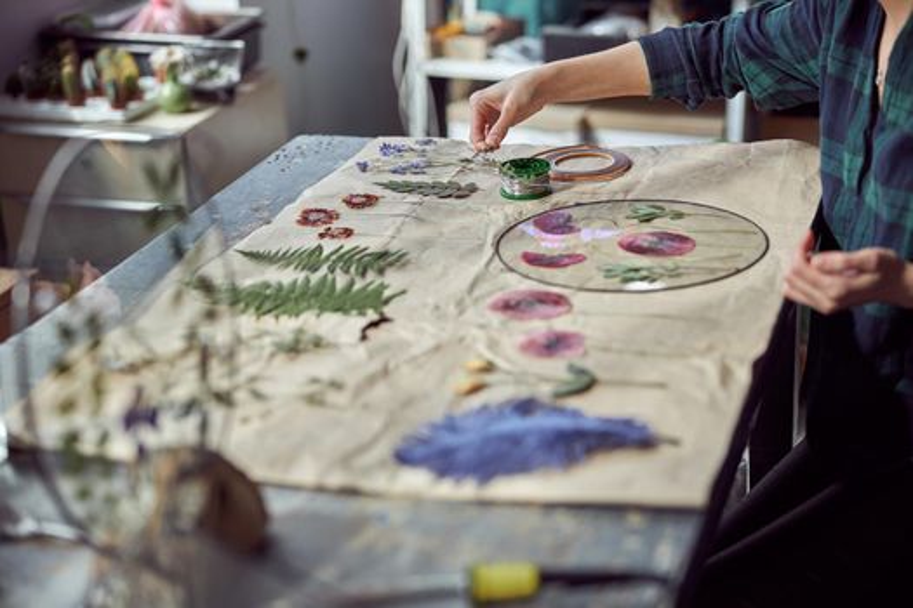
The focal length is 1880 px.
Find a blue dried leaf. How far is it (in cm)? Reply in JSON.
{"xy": [517, 440], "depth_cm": 141.9}
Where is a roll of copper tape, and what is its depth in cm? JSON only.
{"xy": [586, 152], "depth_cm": 193.7}
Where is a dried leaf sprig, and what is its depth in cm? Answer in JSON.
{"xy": [301, 296], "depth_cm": 163.6}
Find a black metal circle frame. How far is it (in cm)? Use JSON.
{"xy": [619, 202], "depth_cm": 179.8}
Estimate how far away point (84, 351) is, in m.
1.559
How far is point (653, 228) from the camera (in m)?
1.732
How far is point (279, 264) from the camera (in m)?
1.704
